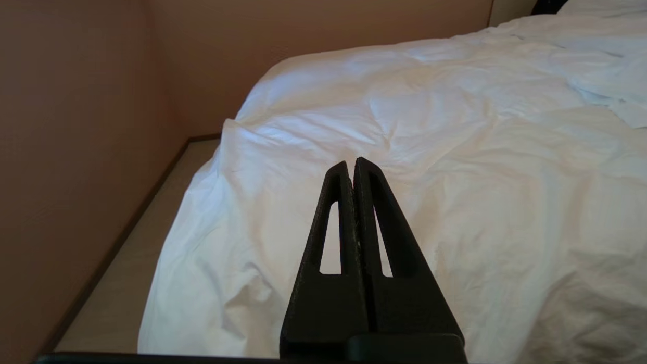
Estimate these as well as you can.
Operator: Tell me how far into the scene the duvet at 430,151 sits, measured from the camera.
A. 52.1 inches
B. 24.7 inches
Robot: B. 24.7 inches
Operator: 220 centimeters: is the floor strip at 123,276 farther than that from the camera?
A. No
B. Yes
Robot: A. No
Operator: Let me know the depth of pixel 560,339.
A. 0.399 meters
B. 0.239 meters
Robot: A. 0.399 meters
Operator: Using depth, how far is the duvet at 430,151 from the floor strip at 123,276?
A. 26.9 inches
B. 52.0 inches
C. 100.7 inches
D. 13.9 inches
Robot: B. 52.0 inches
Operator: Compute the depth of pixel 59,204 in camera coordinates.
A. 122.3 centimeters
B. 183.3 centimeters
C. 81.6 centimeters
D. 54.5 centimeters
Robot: A. 122.3 centimeters
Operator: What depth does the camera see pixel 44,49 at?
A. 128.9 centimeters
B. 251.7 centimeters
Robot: A. 128.9 centimeters
